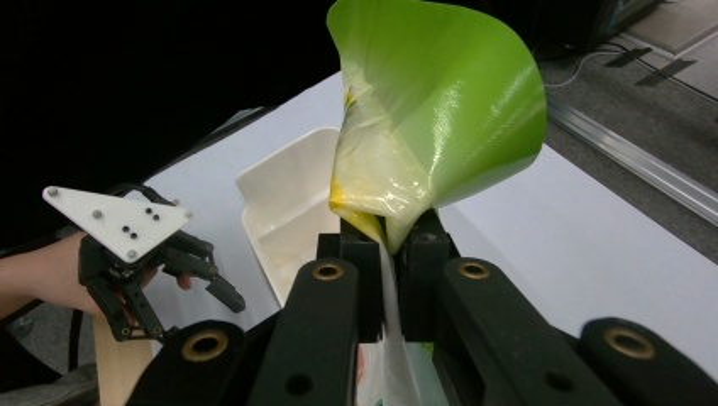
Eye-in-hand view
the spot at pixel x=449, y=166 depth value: 88 millimeters
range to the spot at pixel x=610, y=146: 1207 millimeters
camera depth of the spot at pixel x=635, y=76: 1345 millimeters
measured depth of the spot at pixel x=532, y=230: 381 millimeters
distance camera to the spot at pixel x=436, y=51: 92 millimeters
